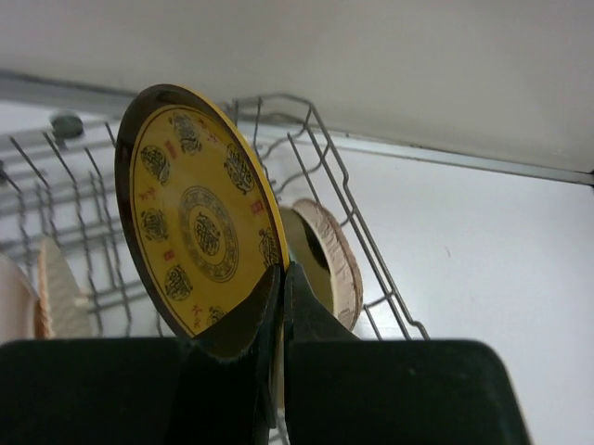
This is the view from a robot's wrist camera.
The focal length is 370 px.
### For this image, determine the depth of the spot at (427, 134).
Looking through the camera, the spot at (427, 134) is about 0.575 m away.

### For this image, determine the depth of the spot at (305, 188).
Looking through the camera, the spot at (305, 188) is about 0.502 m away.

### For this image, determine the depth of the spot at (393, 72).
Looking through the camera, the spot at (393, 72) is about 0.475 m away.

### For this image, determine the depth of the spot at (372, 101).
Looking through the camera, the spot at (372, 101) is about 0.518 m away.

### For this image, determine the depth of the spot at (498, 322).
Looking through the camera, the spot at (498, 322) is about 0.470 m away.

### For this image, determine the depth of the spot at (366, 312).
Looking through the camera, the spot at (366, 312) is about 0.441 m away.

